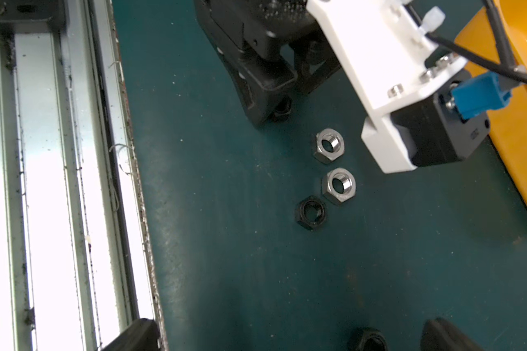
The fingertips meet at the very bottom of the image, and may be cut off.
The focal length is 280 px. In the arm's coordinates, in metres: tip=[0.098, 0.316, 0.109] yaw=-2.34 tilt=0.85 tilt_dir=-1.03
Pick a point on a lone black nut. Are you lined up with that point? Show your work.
Lone black nut: at (369, 349)
Going straight down, the gripper lands at: (246, 312)
Gap right in the image ≈ 0.087 m
Gap up in the image ≈ -0.023 m
Image right, in the arm's axes = (cos(yaw), sin(yaw)) = (cos(-2.34), sin(-2.34)) = (-0.696, -0.718)
Image up, in the arm's axes = (-sin(yaw), cos(yaw)) = (0.718, -0.696)
Move = gap right · image right + gap up · image up = 0.087 · (-0.696, -0.718) + (-0.023) · (0.718, -0.696) = (-0.077, -0.046) m
New position = tip + move = (0.098, 0.316) + (-0.077, -0.046) = (0.021, 0.270) m
Length of the move = √((-0.077)² + (-0.046)²) = 0.090 m
Lined up (within 0.02 m)? 0.090 ≥ 0.02, so no
